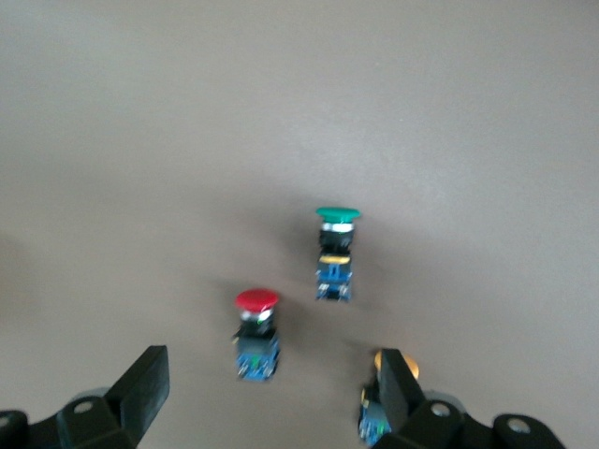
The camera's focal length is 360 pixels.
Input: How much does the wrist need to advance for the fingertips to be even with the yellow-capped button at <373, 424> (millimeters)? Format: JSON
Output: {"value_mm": 141}
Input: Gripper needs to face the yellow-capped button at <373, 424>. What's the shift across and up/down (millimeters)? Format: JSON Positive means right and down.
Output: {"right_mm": 76, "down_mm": 134}
